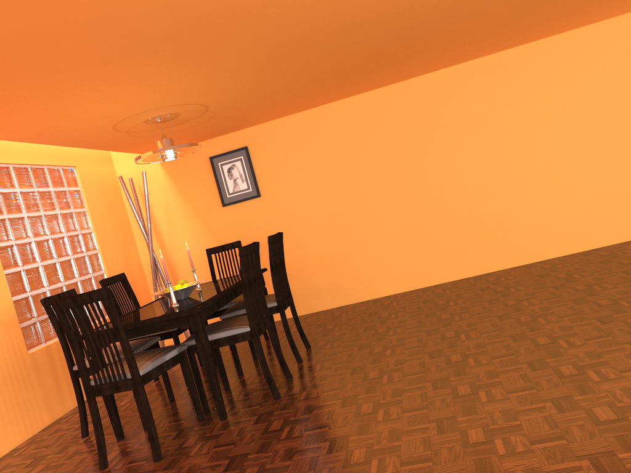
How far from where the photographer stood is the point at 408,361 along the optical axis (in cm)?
285

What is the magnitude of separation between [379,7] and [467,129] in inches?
85.0

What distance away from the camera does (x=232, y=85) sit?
320 cm

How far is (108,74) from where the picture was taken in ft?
8.04

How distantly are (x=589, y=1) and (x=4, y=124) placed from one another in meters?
3.52

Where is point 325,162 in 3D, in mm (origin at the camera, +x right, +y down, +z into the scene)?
(82, -636, 4679)

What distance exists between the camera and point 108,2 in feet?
5.80

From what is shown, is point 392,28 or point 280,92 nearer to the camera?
point 392,28

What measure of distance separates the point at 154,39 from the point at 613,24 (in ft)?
12.0

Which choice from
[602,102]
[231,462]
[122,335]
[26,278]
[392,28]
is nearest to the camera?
[231,462]

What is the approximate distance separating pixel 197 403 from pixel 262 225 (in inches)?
89.9

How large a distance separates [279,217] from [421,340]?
2.04m

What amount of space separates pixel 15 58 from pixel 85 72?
37cm

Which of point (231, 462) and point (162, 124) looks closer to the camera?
point (231, 462)

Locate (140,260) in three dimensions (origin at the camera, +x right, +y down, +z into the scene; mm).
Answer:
(-1616, 219, 5055)

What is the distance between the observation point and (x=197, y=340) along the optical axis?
105 inches

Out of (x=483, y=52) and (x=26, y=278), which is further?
(x=483, y=52)

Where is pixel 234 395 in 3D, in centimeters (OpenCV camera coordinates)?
(-45, 89, 306)

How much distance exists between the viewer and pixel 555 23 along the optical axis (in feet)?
12.7

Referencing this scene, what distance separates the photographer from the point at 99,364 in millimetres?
2447

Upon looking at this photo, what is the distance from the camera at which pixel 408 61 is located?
12.6 feet

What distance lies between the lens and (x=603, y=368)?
84.3 inches

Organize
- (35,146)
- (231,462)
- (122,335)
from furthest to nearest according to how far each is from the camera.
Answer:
(35,146) > (122,335) > (231,462)
